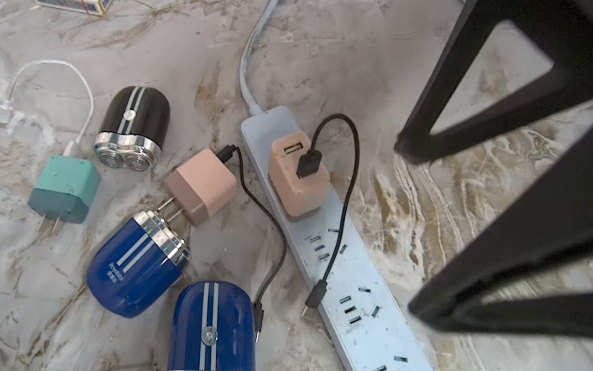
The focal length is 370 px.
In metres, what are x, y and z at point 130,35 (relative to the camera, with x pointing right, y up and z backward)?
(-0.179, 0.151, -0.375)

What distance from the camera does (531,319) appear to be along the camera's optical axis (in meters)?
0.115

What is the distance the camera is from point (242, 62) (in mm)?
362

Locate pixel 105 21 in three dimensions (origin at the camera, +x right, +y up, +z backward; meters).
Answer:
(-0.212, 0.169, -0.381)

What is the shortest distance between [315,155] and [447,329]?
12.7 centimetres

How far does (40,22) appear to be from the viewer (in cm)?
37.3

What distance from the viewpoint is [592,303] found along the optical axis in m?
0.113

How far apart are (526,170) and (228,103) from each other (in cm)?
25.3

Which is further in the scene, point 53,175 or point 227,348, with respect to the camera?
point 53,175

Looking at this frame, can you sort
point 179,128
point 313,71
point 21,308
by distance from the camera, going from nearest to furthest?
point 21,308 < point 179,128 < point 313,71

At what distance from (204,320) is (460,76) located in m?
0.186

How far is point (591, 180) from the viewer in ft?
0.278

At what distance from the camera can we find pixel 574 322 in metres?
0.112

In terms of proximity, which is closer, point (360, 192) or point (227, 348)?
point (227, 348)

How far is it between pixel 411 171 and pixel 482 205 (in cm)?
5.6

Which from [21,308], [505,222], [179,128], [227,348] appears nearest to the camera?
[505,222]

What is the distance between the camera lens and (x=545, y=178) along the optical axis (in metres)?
0.096

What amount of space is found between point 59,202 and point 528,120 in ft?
0.959

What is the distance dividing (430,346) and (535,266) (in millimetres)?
199

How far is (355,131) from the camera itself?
1.110ft

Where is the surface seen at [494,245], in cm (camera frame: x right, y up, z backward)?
(4.7, -1.4, -10.3)

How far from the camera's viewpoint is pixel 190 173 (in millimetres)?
283
